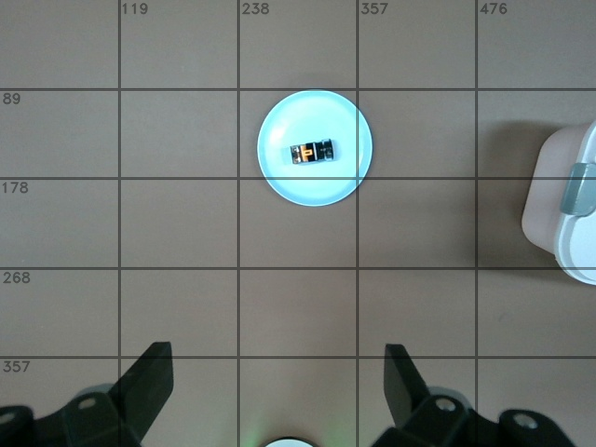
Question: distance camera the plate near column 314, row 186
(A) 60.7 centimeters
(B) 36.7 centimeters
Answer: A

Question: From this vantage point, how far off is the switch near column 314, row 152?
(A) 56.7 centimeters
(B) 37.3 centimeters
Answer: A

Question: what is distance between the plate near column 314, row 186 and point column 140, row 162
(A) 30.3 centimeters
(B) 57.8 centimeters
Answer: A

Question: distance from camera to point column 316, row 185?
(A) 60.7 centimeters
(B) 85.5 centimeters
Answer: A

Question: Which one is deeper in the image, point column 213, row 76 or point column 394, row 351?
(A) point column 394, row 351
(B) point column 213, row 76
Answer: B

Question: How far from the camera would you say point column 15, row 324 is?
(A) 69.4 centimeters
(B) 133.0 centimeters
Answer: A

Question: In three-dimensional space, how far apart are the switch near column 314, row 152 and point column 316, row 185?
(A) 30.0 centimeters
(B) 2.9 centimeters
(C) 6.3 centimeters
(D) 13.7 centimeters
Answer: C

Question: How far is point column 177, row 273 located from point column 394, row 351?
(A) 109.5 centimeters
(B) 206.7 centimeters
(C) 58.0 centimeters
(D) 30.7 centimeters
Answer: C

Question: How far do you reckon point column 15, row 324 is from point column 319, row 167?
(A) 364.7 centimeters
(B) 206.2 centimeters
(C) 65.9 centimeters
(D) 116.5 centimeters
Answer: C

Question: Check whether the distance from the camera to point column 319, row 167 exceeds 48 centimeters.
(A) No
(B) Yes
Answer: B

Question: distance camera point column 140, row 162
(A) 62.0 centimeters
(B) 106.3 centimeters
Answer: A

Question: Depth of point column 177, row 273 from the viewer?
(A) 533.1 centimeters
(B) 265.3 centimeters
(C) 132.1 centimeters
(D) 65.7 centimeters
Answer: D

